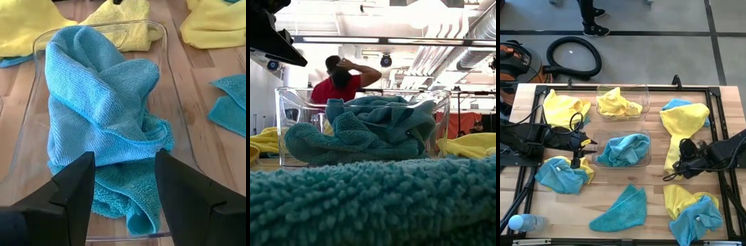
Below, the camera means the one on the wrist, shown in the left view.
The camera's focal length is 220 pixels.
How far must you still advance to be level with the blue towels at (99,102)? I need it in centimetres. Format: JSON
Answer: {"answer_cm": 11.5}
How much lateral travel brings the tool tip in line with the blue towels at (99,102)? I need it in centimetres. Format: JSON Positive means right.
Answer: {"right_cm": -1.8}
